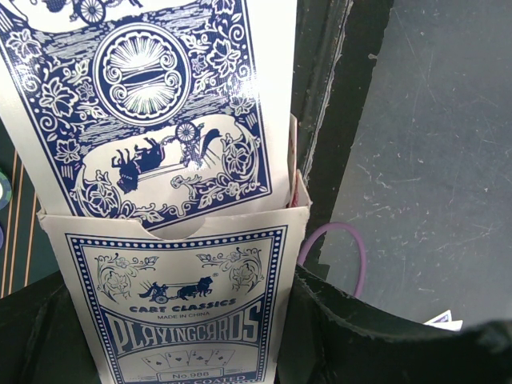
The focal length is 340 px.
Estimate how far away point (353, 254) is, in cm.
41.4
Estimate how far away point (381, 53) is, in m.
0.36
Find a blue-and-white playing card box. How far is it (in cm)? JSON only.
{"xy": [175, 264], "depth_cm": 8.6}
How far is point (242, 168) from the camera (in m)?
0.09
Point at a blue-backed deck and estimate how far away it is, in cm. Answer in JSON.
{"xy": [136, 104], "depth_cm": 7.7}
